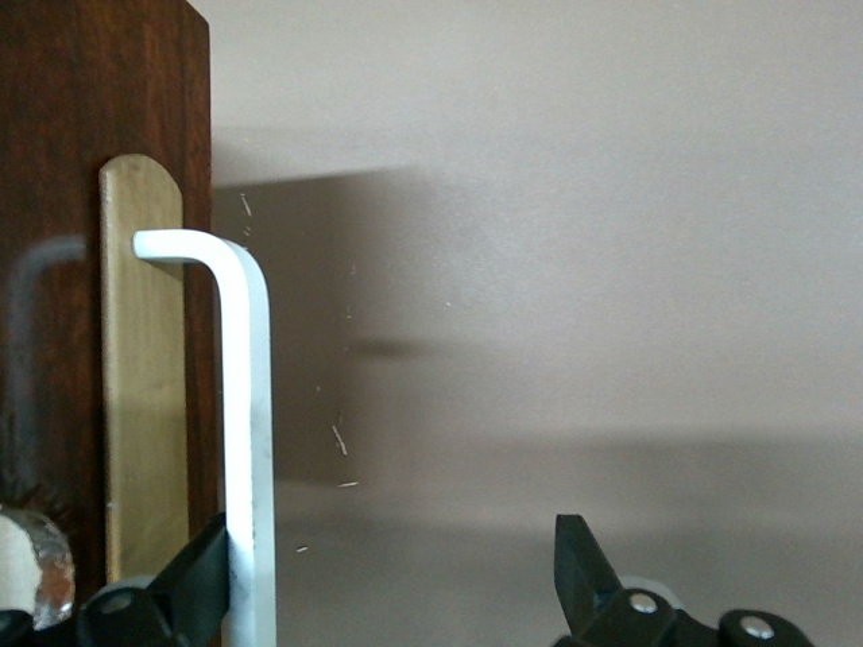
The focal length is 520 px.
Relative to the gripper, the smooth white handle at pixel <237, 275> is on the left.
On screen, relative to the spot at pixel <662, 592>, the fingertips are higher.
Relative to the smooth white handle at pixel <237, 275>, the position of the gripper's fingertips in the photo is lower.
